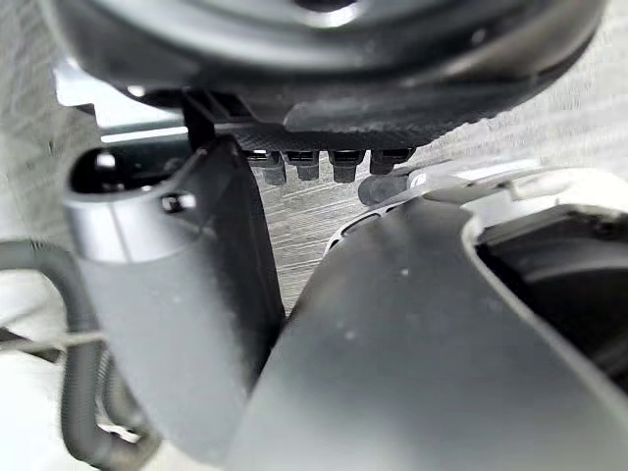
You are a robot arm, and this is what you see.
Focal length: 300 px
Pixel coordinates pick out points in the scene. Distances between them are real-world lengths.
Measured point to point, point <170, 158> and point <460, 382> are 74 mm apart.
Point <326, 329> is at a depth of 63 mm.
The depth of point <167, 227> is 45 mm.
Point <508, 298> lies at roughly 61 mm from the camera.
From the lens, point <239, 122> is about 63 mm away.
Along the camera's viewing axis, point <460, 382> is 65 mm out.
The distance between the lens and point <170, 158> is 52 mm.
